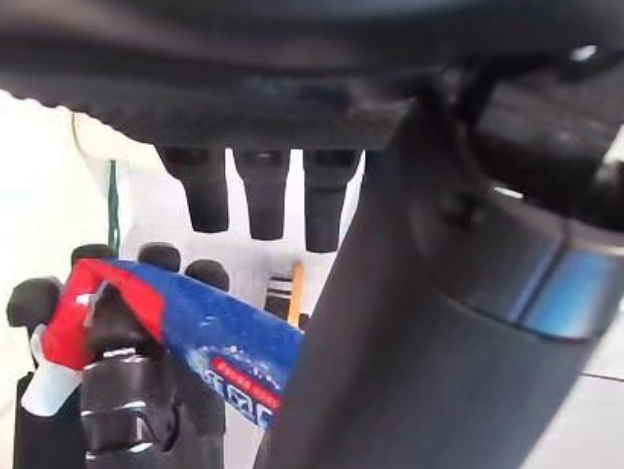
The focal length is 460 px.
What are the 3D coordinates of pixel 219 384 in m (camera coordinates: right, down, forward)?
(-0.029, 0.048, 0.145)

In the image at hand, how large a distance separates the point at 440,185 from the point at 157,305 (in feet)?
0.438

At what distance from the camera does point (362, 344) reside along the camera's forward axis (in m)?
0.061

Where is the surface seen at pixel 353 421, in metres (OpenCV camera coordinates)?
(0.006, 0.027, 0.065)

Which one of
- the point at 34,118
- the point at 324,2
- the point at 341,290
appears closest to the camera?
the point at 324,2

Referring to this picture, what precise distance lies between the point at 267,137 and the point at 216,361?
8.9 cm

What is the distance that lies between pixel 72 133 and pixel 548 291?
47.0 centimetres

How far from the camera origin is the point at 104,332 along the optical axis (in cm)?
16.4

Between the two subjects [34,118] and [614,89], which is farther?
[34,118]

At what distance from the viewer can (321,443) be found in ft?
0.230

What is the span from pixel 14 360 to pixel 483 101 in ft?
1.536

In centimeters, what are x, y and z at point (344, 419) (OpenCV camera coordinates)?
(0.5, 2.7, 6.6)

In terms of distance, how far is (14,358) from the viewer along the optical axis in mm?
403

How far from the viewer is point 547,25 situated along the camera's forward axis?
4.4 cm

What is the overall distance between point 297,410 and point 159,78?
5.5 cm

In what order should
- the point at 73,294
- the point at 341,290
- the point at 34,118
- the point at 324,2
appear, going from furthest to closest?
1. the point at 34,118
2. the point at 73,294
3. the point at 341,290
4. the point at 324,2

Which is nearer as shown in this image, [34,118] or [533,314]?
[533,314]

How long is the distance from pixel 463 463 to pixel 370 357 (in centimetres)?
2.0

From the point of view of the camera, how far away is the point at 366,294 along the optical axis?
0.060 meters

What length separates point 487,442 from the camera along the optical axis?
57 mm

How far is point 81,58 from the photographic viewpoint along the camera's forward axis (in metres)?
0.050

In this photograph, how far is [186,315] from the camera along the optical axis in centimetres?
15.5

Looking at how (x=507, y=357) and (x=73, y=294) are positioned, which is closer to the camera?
(x=507, y=357)
